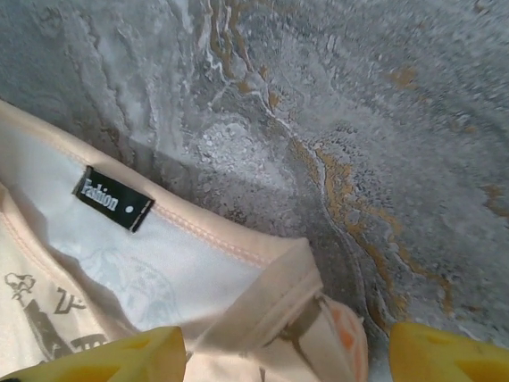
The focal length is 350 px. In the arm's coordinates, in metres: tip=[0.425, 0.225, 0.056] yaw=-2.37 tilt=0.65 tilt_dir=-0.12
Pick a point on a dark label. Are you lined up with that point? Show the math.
Dark label: pixel (112, 198)
Spot straight below the gripper: (300, 331)
Gap right in the picture ≈ -0.086 m
Gap up in the picture ≈ 0.043 m
Picture right, in the arm's axes = (cos(yaw), sin(yaw)) = (cos(-2.37), sin(-2.37)) = (-0.717, -0.697)
Picture up, in the arm's axes = (-sin(yaw), cos(yaw)) = (0.697, -0.717)
Move = gap right · picture right + gap up · picture up = -0.086 · (-0.717, -0.697) + 0.043 · (0.697, -0.717) = (0.092, 0.029) m
Goal = tip + move = (0.425, 0.225) + (0.092, 0.029) = (0.517, 0.254) m
Length of the move = √(0.092² + 0.029²) = 0.096 m
Lined up (within 0.02 m)? 0.096 ≥ 0.02, so no
